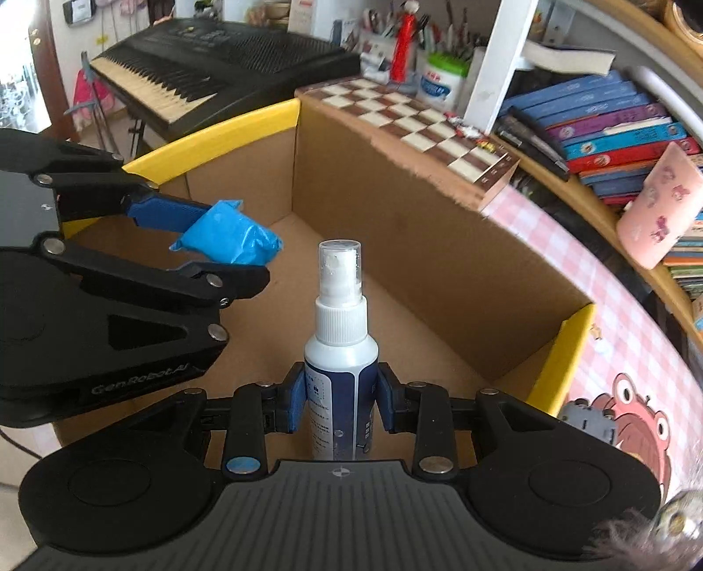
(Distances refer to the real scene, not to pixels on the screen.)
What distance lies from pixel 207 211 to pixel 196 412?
11.2 cm

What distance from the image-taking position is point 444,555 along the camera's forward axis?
34mm

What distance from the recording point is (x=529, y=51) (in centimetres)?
28.4

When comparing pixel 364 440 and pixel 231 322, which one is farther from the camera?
pixel 231 322

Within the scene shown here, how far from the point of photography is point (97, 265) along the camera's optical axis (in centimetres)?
7.8

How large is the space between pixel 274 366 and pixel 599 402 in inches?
11.68

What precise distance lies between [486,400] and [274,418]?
63 mm

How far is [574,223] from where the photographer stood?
1.250 ft

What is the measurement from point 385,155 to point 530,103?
1.226 feet

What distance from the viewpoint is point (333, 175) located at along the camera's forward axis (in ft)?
0.75

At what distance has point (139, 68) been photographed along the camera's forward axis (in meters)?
0.52

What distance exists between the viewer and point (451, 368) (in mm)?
229

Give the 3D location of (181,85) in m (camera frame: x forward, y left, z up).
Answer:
(0.441, 0.274, 0.360)

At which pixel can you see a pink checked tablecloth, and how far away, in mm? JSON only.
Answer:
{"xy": [615, 307], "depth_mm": 298}

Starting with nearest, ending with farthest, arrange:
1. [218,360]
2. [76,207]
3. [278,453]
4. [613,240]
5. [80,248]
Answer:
1. [80,248]
2. [76,207]
3. [278,453]
4. [218,360]
5. [613,240]

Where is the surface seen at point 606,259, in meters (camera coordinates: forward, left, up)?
(0.365, -0.399, 0.048)

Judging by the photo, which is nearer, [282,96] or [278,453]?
[278,453]

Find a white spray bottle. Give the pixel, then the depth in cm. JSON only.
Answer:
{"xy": [340, 351], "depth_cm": 11.9}

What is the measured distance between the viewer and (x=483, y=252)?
0.17 m

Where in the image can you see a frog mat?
(633, 407)
